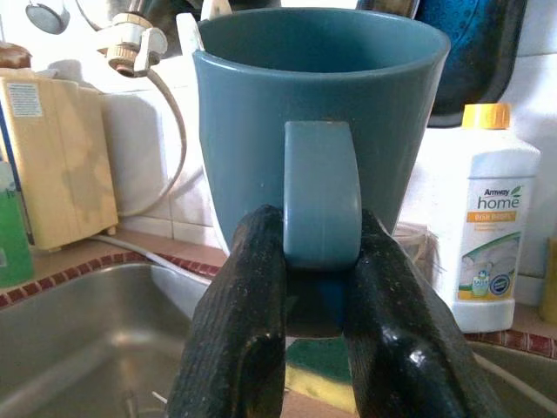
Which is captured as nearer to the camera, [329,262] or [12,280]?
[329,262]

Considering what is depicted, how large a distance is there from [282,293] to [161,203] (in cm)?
63.6

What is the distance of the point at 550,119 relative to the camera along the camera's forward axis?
359 millimetres

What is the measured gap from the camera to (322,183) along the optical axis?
73 mm

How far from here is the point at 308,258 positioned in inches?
2.72

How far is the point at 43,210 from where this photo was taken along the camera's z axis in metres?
0.553

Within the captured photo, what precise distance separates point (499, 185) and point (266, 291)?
32.4cm

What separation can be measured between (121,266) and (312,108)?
57.8 cm

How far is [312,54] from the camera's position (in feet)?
0.520

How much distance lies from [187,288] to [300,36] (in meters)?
0.472

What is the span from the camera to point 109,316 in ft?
1.888

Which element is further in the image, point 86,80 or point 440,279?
point 86,80

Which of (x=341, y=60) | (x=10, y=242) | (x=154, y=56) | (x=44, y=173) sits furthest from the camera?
(x=44, y=173)

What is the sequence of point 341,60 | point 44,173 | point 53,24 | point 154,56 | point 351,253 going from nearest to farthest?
1. point 351,253
2. point 341,60
3. point 154,56
4. point 44,173
5. point 53,24

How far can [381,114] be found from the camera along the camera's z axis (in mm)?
89

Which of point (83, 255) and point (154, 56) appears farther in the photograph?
point (83, 255)

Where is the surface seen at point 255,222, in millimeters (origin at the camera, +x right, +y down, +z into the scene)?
(-6, 4, 87)

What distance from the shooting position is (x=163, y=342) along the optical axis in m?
0.584

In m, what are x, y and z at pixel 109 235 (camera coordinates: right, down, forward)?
(-0.331, 0.059, 0.677)

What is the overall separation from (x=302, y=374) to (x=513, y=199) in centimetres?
24.4

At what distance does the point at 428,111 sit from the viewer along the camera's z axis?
107 mm

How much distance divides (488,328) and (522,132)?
8.22 inches

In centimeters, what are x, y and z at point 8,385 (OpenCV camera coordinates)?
(-36.1, 23.9, 46.4)
